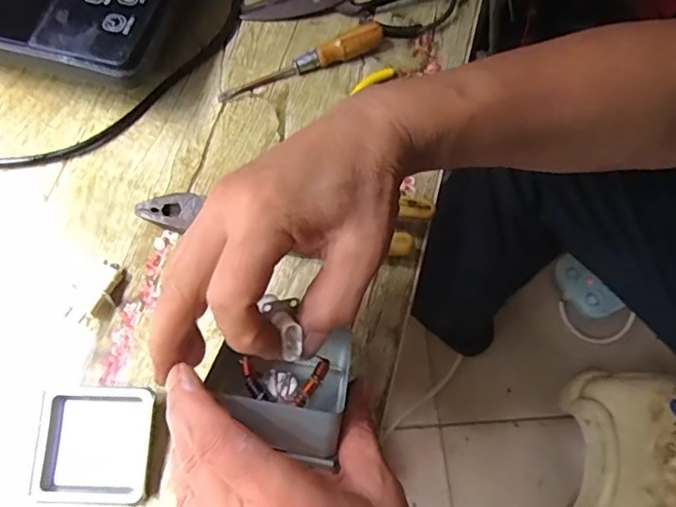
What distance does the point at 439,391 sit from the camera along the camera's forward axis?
2.781ft

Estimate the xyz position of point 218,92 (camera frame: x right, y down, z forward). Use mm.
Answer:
(-103, -138, 475)

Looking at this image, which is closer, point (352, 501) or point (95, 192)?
point (352, 501)

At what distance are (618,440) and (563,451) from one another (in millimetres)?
144

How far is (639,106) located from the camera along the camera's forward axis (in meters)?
0.311

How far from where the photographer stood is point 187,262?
254 millimetres

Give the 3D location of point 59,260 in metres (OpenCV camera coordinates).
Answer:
(-0.209, 0.005, 0.412)

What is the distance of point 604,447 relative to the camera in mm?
714

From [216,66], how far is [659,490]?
2.098 ft

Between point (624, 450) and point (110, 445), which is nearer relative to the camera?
point (110, 445)

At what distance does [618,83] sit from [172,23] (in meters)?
0.333

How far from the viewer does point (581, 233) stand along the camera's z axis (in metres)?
0.472

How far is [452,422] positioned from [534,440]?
0.408 feet

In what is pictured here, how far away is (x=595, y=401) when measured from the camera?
0.768 m

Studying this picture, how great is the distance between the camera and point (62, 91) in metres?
0.469

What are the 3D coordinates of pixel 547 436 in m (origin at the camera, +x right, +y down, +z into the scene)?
(0.314, 0.274, 0.835)

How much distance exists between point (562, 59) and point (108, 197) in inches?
13.14

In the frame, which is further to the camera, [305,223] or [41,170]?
[41,170]

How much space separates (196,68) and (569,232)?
35.3 cm

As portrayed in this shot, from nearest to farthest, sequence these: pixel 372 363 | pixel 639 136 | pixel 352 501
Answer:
pixel 352 501
pixel 639 136
pixel 372 363

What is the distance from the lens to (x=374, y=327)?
40.0cm

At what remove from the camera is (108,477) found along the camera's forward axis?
0.354 meters

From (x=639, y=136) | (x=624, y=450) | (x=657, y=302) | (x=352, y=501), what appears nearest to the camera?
(x=352, y=501)
